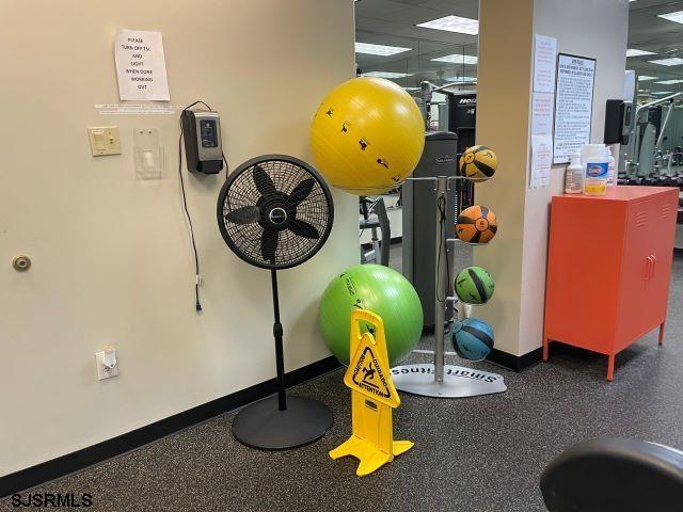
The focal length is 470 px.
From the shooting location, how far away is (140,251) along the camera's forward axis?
2.13 meters

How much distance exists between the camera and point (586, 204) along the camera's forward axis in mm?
2699

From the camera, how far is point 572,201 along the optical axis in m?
2.76

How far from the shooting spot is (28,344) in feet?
6.27

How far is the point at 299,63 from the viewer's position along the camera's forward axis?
2.50m

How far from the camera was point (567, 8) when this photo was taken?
2.69 metres

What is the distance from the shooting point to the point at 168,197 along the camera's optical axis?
218cm

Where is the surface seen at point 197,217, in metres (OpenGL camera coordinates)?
(-0.70, 0.19, -2.29)

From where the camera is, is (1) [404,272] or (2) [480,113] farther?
(1) [404,272]

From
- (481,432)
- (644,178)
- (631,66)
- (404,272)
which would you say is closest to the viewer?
(481,432)

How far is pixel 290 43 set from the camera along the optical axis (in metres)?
2.45

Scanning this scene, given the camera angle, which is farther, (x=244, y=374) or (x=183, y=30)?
(x=244, y=374)

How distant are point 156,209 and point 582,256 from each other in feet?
7.74

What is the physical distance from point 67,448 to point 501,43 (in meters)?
3.02

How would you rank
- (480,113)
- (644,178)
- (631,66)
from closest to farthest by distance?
(480,113), (644,178), (631,66)

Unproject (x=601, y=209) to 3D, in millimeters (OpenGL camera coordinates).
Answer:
(1466, 262, -2633)

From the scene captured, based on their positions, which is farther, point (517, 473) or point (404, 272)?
point (404, 272)

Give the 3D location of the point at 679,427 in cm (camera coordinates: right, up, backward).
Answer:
(165, -84, -228)

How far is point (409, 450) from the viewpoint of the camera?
2166 millimetres

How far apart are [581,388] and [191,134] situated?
2.51 meters

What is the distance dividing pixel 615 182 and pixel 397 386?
2020mm

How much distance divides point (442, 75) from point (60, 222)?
10823mm

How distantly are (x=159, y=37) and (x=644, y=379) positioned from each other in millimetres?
3182
